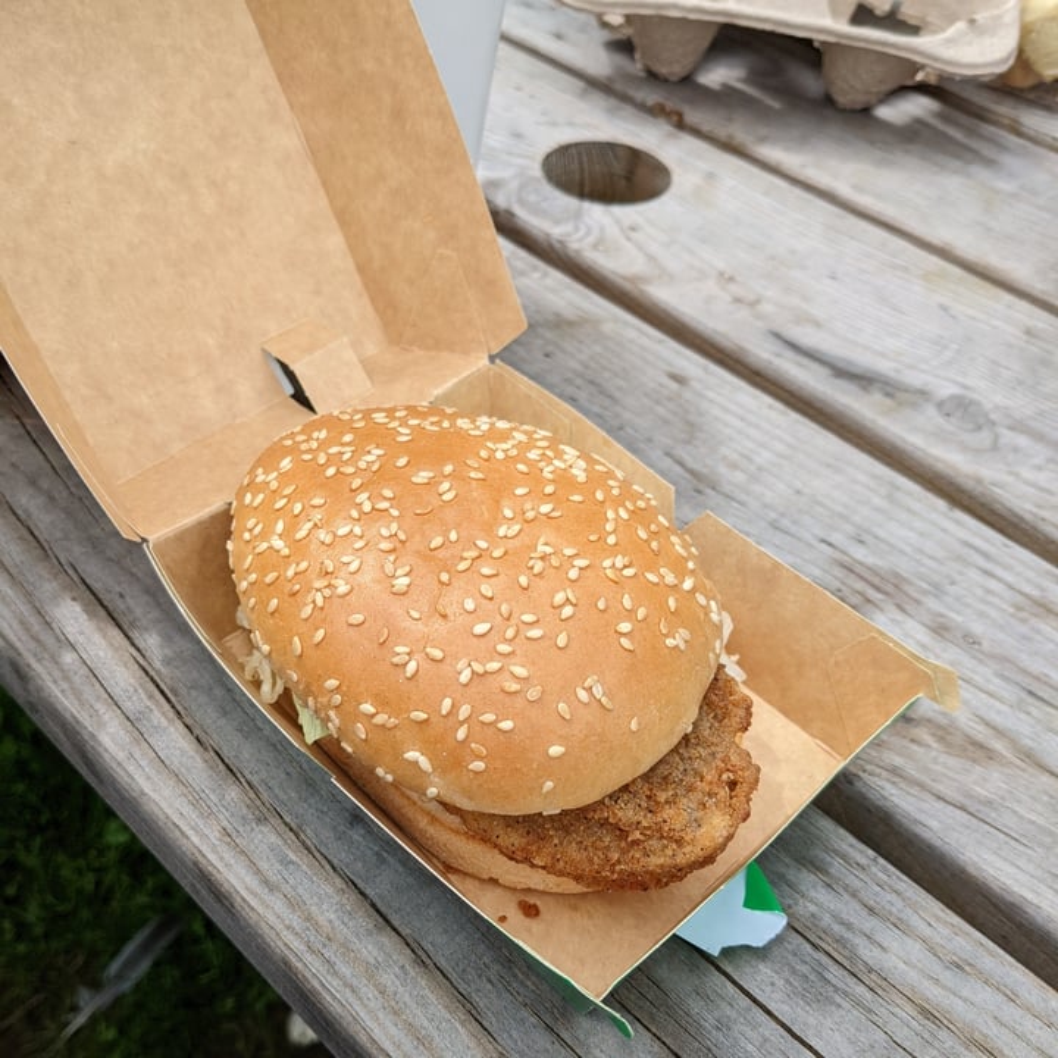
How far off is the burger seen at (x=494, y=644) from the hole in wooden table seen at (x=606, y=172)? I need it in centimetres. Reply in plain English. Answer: approx 25.0 centimetres
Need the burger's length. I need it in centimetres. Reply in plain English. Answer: Roughly 12.2 centimetres at its longest.
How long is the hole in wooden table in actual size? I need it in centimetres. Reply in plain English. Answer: Roughly 4.1 centimetres.
